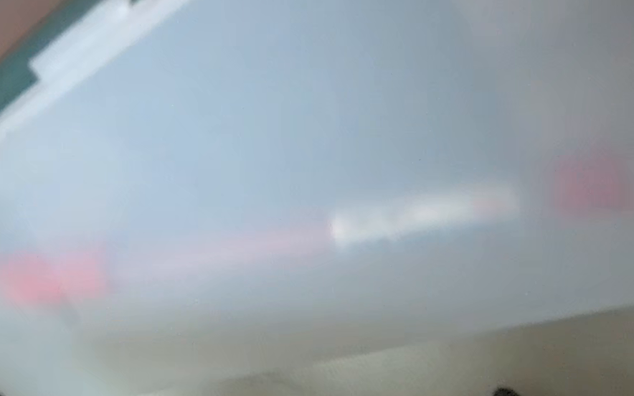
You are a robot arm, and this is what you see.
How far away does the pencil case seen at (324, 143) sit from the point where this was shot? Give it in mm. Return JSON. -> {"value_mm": 75}
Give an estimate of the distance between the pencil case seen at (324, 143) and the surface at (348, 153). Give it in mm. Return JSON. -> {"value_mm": 4}
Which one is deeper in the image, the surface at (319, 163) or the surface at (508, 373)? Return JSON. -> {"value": "surface at (508, 373)"}
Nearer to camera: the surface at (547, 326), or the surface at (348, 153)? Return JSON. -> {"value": "surface at (348, 153)"}
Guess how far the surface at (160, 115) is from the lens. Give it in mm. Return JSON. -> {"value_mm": 73}
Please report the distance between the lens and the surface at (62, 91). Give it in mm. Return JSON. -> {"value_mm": 72}
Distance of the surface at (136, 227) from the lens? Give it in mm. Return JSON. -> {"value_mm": 88}
